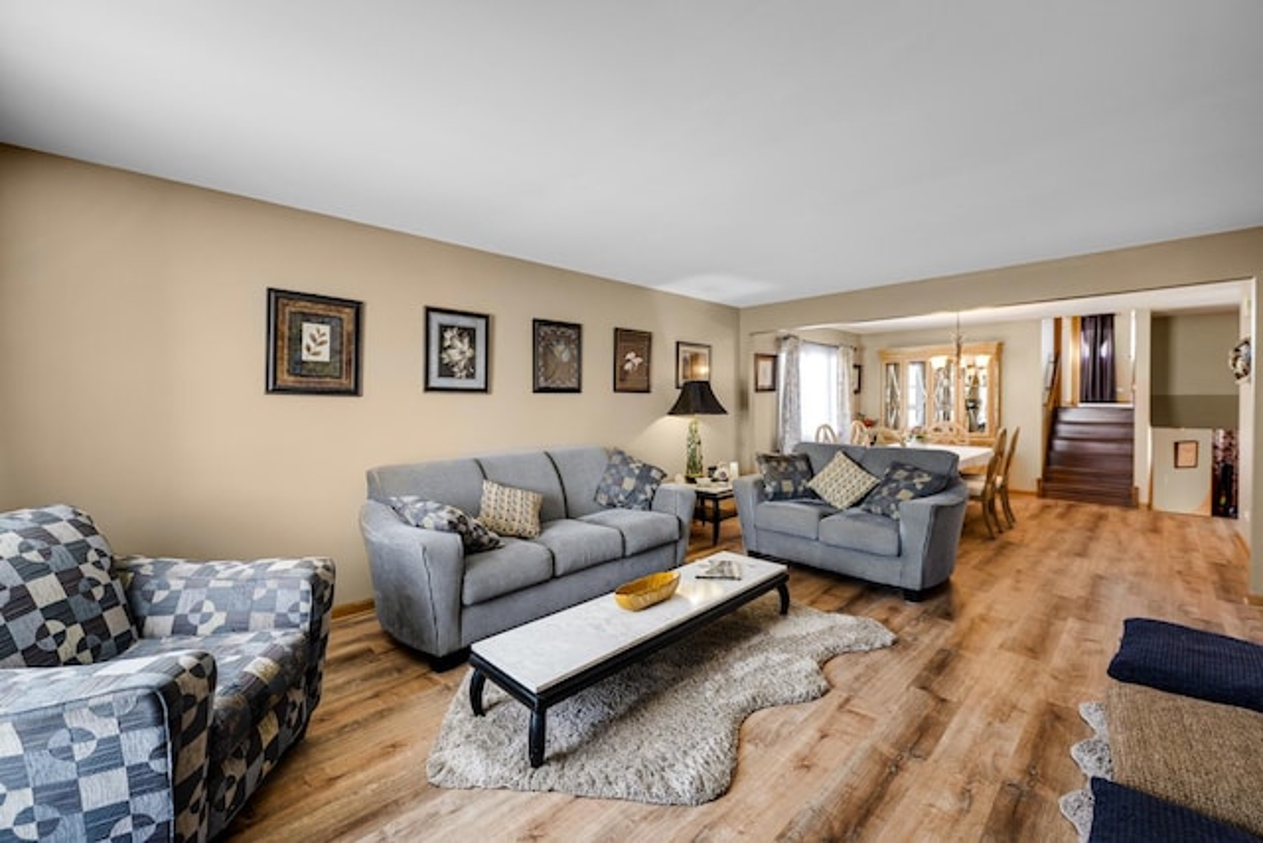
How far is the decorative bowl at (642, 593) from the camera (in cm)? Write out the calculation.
Opposite edges: (616, 603), (679, 579)
True size ~ 31.1 cm
Size in pixels = sqrt((679 - 616)**2 + (603 - 579)**2) = 67 px
Focal length ~ 540 px
Depth = focal length * true size / size in pixels = 540 * 31.1 / 67 = 250.7 cm
